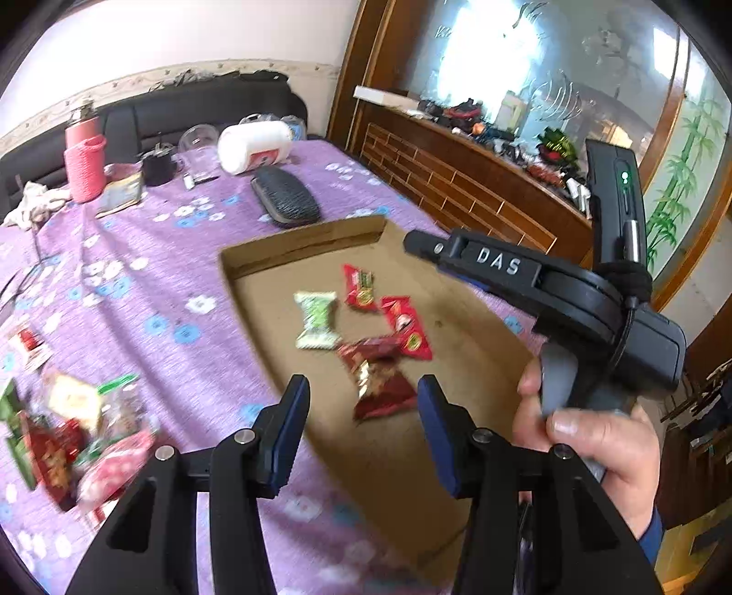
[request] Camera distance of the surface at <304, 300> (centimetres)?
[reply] Maybe 23.1cm.
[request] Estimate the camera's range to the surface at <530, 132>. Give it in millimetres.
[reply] Estimated at 729mm.
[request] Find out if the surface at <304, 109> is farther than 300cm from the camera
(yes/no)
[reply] No
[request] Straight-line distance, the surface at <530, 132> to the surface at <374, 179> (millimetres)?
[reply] roughly 735mm
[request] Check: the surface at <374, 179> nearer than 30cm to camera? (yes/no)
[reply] No
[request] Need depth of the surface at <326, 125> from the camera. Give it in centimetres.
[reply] Around 156.0cm.
